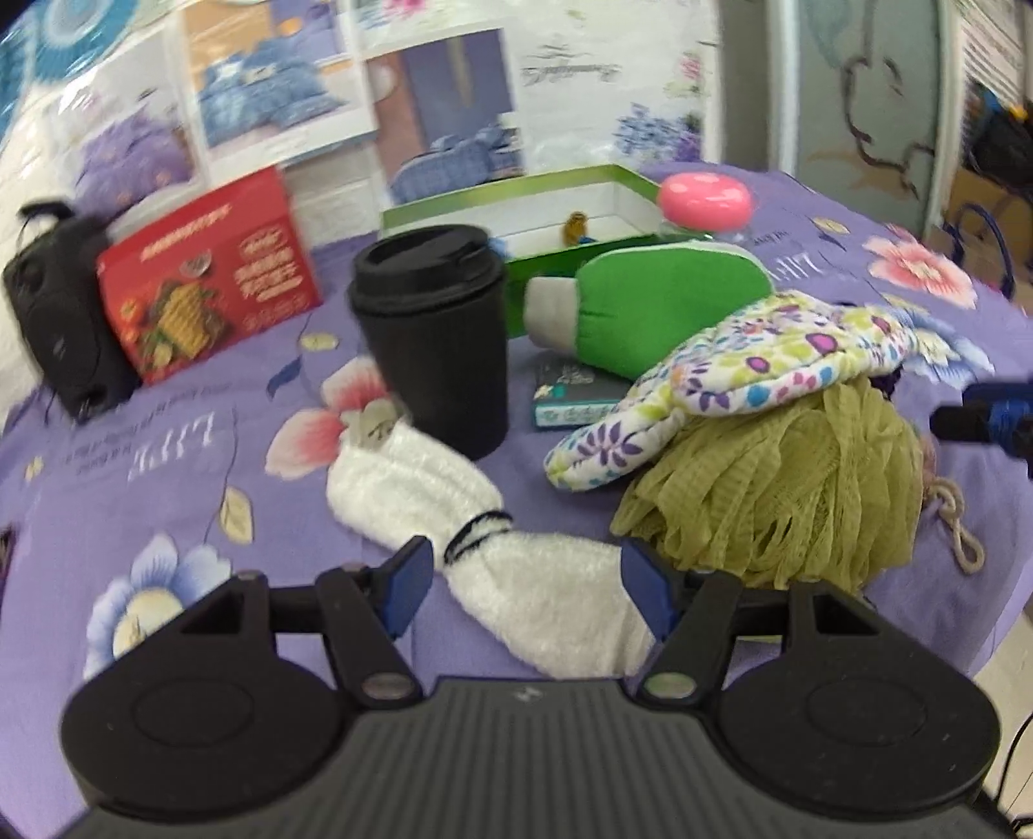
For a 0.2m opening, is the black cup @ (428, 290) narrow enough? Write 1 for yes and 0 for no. 1
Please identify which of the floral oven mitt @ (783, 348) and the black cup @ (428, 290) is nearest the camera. The floral oven mitt is the nearer one.
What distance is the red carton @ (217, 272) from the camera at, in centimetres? The depth is 38.8cm.
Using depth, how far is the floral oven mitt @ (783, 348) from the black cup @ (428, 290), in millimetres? It comes to 153mm.
